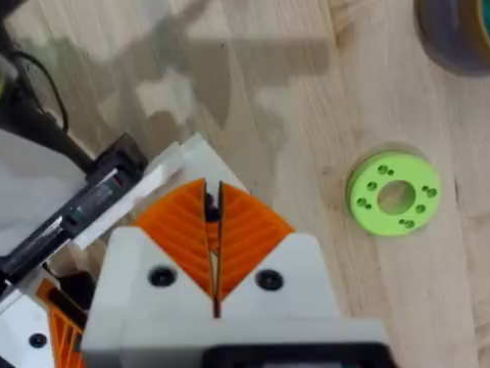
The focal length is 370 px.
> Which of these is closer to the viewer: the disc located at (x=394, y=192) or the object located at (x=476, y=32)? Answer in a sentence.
The object located at (x=476, y=32) is the nearer one.
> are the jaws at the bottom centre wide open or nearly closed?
Nearly closed
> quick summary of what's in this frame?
A gripper with ribbed orange fingers over a light wooden surface, with a bright green ring-shaped disc with holes to the right, a round container-like object at the top right corner, and black and white hardware on the left.
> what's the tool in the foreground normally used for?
It's used for grasping and holding objects.
